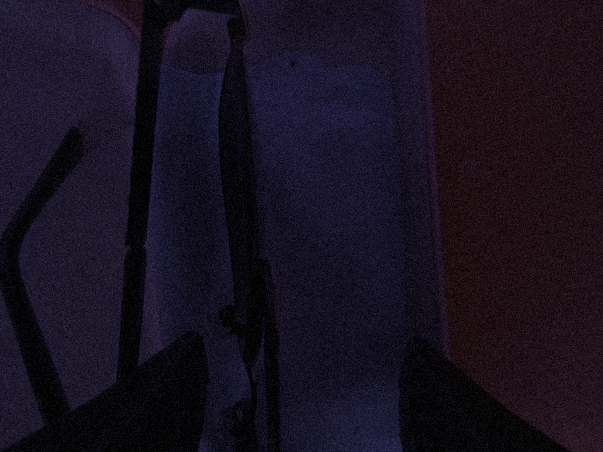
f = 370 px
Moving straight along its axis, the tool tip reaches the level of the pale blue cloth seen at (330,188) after 3 centimeters.
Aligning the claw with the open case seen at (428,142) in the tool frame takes 3 centimeters right and 5 centimeters up.
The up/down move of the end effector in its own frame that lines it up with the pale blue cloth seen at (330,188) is 3 centimeters up.
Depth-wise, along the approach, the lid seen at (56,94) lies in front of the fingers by 6 centimeters.
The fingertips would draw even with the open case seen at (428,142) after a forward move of 3 centimeters.
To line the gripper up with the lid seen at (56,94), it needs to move 9 centimeters left.
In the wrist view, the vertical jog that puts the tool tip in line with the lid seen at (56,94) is 5 centimeters up.
